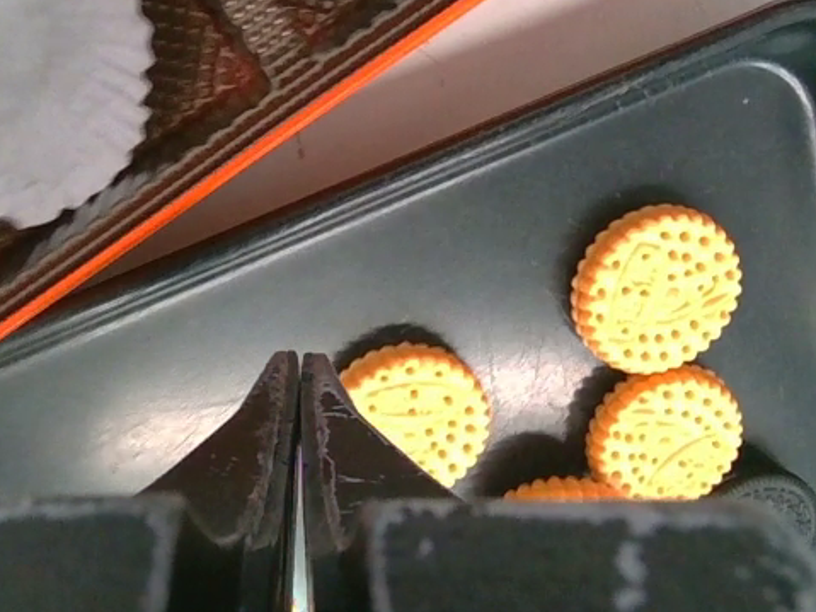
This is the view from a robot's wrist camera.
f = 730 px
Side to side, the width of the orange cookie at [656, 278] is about five centimetres.
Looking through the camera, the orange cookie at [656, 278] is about twenty centimetres away.
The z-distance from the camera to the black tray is twenty centimetres.
